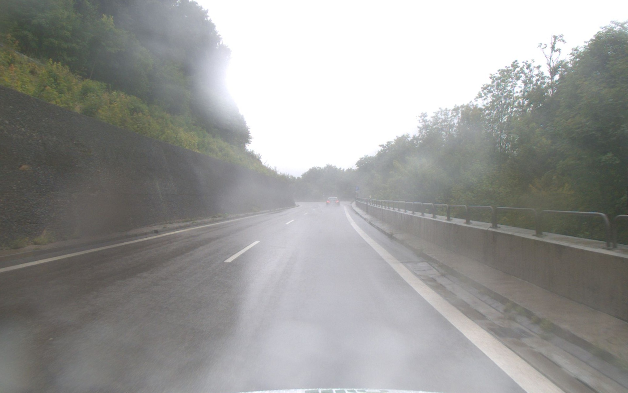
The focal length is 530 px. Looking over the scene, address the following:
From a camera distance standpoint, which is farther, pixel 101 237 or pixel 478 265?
pixel 101 237

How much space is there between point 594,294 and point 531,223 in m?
13.9

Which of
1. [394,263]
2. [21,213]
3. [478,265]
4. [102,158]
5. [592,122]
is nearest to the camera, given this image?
[478,265]

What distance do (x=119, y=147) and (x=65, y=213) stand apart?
707 centimetres

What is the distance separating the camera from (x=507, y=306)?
7331mm

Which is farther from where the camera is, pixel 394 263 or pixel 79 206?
pixel 79 206

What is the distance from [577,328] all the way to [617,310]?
76 centimetres

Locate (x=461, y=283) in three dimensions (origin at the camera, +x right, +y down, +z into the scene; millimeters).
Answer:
(2566, 1555, 9539)

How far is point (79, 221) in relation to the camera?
1710 centimetres

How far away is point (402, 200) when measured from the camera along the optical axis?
49.7m

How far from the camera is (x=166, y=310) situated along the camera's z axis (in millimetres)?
7098

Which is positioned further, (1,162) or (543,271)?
(1,162)

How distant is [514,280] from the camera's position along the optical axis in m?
8.97

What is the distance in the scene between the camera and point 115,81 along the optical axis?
239 feet

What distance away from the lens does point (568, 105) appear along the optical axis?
19306 millimetres

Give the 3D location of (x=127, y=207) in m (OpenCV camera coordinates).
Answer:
(-7.92, 0.55, 21.80)

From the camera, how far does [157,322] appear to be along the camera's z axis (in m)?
6.52

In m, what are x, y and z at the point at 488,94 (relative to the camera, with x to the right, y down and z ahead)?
(21.20, -11.81, 66.05)

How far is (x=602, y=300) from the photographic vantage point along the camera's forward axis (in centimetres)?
634

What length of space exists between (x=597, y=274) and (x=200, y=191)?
30545 millimetres

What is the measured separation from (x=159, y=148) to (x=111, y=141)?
22.2ft

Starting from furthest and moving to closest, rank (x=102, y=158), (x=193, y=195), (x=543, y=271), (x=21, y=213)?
1. (x=193, y=195)
2. (x=102, y=158)
3. (x=21, y=213)
4. (x=543, y=271)

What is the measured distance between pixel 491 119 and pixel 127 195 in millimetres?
52888
